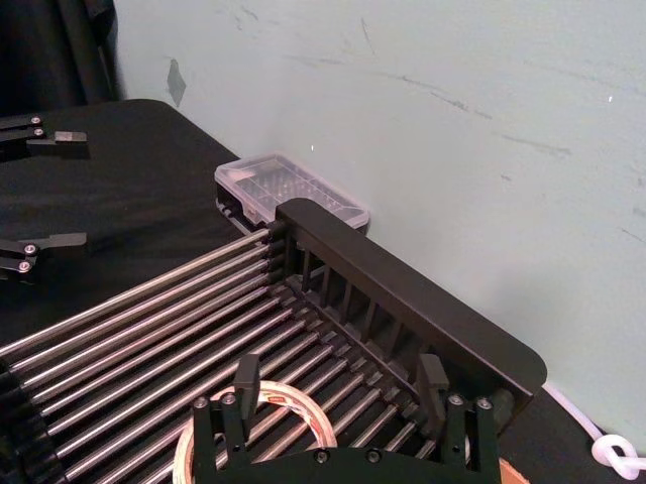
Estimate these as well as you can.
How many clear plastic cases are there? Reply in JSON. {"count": 1}
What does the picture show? A black rack with parallel metal rods sits on a black-covered table against a pale, scuffed wall, with a clear plastic case behind it and black gripper parts in view.
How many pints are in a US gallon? There are 8 pints in a US gallon.
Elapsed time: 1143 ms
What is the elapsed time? The elapsed time is 1143 ms.
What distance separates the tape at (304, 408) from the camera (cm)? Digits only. 25.4
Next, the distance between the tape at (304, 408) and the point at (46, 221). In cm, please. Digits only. 34.8
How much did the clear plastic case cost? Can't tell from the photo.
